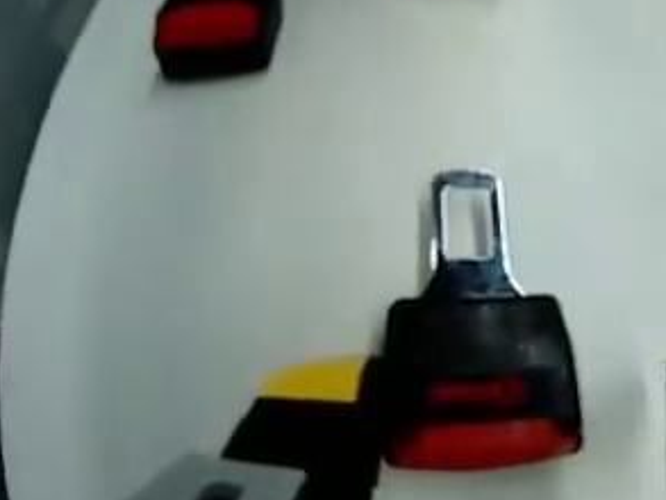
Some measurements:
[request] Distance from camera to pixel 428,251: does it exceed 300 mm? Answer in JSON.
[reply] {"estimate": false}
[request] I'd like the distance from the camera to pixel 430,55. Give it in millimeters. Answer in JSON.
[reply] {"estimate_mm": 176}
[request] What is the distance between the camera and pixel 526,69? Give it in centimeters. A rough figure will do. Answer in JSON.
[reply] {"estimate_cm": 17}
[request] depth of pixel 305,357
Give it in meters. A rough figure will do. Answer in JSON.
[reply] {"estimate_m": 0.15}
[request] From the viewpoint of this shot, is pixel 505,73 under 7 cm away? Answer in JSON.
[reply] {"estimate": false}
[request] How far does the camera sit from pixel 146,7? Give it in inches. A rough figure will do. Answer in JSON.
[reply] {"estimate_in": 9}
